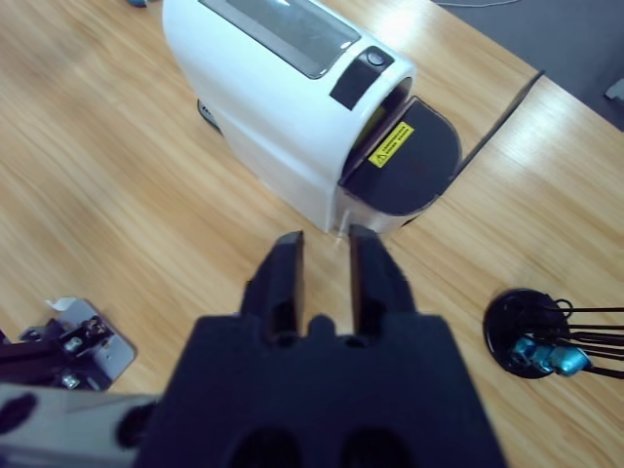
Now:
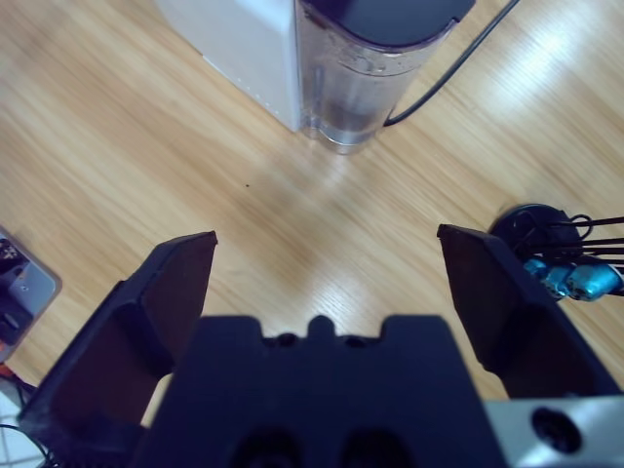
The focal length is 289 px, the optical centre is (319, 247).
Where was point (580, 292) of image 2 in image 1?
[558, 369]
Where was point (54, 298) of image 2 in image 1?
[129, 365]
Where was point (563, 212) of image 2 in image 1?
[547, 295]
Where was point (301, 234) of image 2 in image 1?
[330, 313]
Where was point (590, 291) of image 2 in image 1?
[565, 368]
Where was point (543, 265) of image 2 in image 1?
[532, 344]
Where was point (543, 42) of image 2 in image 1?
[519, 159]
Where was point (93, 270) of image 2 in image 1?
[163, 341]
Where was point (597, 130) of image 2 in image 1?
[571, 226]
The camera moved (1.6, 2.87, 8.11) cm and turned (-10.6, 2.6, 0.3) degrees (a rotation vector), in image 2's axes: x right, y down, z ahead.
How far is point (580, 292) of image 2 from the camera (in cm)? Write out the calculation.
In image 1: (558, 369)
Lens distortion: small
Corrected for the turn = (558, 369) rotated by (10.6, -2.6, -0.3) degrees = (525, 306)
Disparity in x = 525 - 580 = -55 px
Pixels from centre = 525 - 319 = 206 px
Depth = (focal length * move right - pixels from centre * move ahead) / disparity = (289 * 1.6 - 206 * 8.11) / (-55) = (462.4 - 1670.66) / (-55) = -1208.26 / (-55) = 22.0 cm
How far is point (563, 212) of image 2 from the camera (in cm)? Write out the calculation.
In image 1: (547, 295)
Lens distortion: small
Corrected for the turn = (547, 295) rotated by (10.6, -2.6, -0.3) degrees = (524, 239)
Disparity in x = 524 - 563 = -39 px
Pixels from centre = 524 - 319 = 205 px
Depth = (focal length * move right - pixels from centre * move ahead) / disparity = (289 * 1.6 - 205 * 8.11) / (-39) = (462.4 - 1662.55) / (-39) = -1200.15 / (-39) = 30.8 cm
